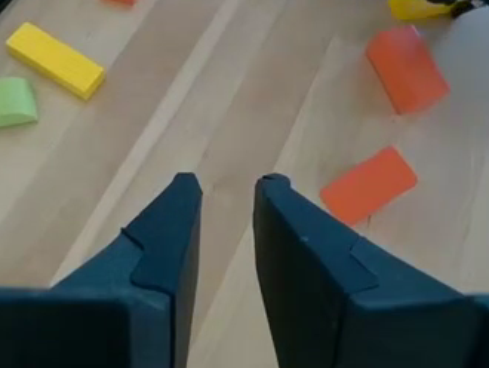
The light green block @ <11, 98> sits 25.5cm from the gripper's fingertips.
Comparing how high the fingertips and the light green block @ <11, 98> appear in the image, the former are lower.
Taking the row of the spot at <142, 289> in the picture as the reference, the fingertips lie above it.
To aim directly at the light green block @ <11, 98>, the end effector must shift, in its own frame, down.
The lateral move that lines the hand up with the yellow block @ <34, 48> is 11.9cm left.
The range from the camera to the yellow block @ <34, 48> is 35.0cm.
